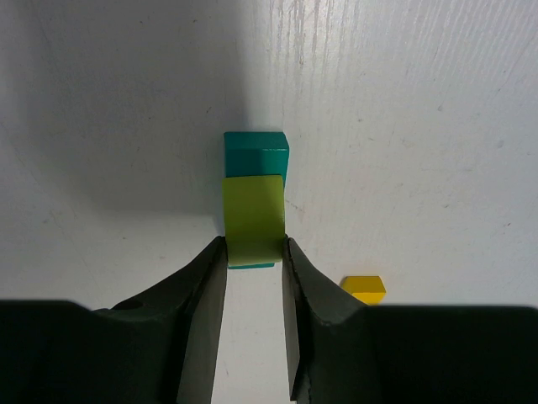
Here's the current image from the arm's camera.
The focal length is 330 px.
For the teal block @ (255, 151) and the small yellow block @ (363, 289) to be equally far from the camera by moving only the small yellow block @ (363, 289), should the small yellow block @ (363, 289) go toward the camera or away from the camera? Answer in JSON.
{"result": "toward the camera"}
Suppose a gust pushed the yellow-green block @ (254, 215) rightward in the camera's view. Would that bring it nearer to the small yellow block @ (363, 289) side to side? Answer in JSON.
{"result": "yes"}
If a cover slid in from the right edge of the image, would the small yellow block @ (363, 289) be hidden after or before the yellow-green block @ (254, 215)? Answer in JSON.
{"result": "before"}
